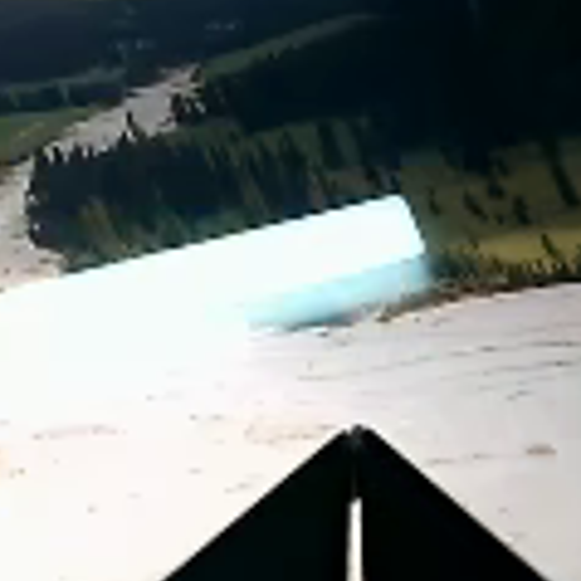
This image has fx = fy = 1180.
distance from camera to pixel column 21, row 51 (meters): 0.638
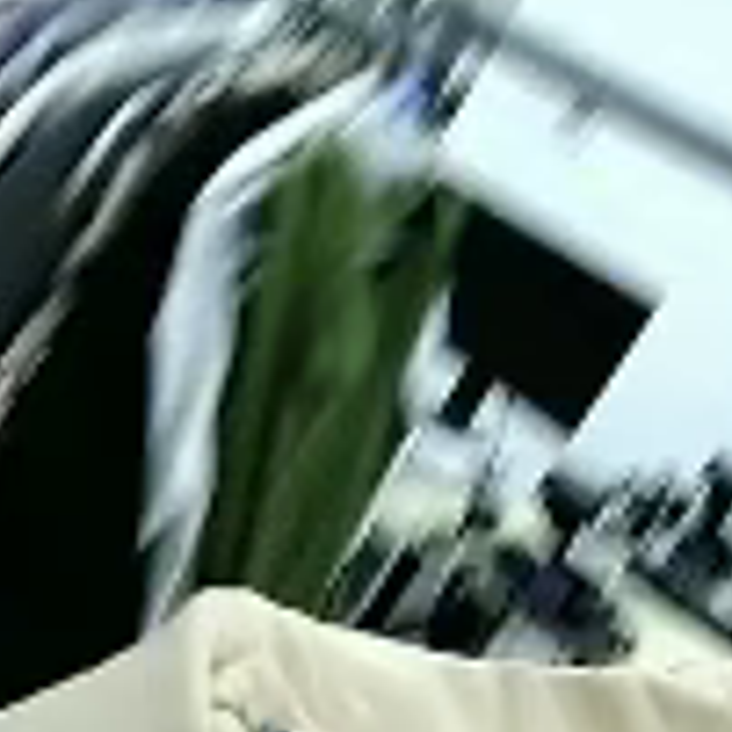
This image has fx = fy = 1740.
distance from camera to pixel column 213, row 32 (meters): 1.158
